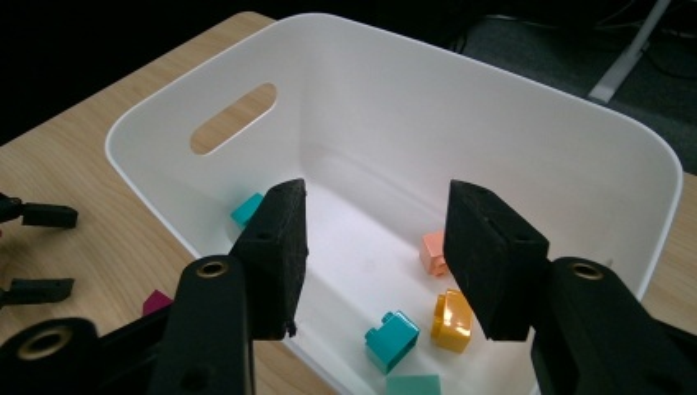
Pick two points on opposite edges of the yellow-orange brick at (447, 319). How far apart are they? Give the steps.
True size ≈ 2.3 cm
Edge pixels: (435, 317), (472, 323)
Size in the image = sqrt((472 - 435)^2 + (323 - 317)^2) = 37 px
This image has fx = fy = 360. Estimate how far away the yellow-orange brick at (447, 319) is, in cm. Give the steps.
Distance from the camera = focal length * true size / size in the image = 360 * 2.3 / 37 = 22.4 cm
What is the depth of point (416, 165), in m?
0.299
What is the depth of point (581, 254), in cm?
22.0
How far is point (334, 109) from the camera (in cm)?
32.0
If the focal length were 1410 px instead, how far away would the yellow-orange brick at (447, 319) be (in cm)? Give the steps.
Distance from the camera = focal length * true size / size in the image = 1410 * 2.3 / 37 = 87.6 cm
